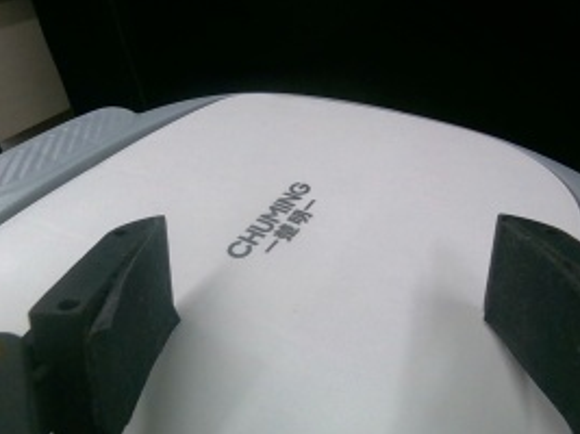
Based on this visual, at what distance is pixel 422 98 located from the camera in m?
1.143

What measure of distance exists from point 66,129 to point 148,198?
49 millimetres

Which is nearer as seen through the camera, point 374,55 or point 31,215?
point 31,215

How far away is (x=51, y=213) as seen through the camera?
0.472 ft

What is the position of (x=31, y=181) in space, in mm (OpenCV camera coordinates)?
(-85, -12, 153)

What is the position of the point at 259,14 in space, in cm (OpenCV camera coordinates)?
(-7.9, -53.0, 122.7)

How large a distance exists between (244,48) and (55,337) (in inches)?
52.80

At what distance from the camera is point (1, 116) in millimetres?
1590

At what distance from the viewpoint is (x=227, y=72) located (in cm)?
139.1

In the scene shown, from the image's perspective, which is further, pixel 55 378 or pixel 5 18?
pixel 5 18

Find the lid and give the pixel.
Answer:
[346, 174]

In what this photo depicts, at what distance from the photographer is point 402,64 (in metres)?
1.118

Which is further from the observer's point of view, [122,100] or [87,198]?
[122,100]

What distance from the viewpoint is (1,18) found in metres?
1.468

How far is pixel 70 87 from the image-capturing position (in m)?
1.380

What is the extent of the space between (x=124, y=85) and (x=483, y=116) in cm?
107.7

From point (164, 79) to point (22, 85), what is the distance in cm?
53.0

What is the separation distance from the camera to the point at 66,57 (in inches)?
52.34
